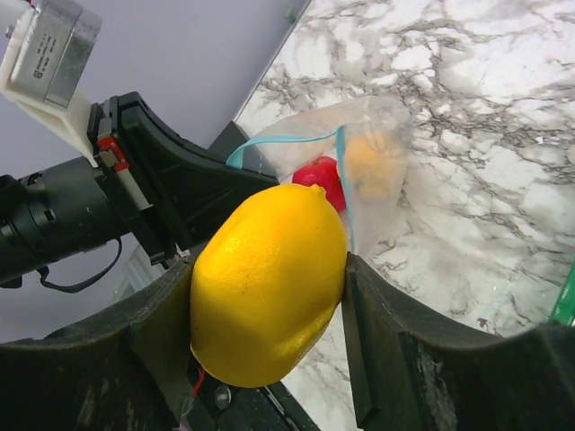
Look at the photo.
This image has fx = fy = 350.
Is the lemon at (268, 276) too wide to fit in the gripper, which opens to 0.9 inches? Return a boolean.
True
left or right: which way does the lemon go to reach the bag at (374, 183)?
right
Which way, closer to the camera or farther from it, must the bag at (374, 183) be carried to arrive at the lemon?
closer
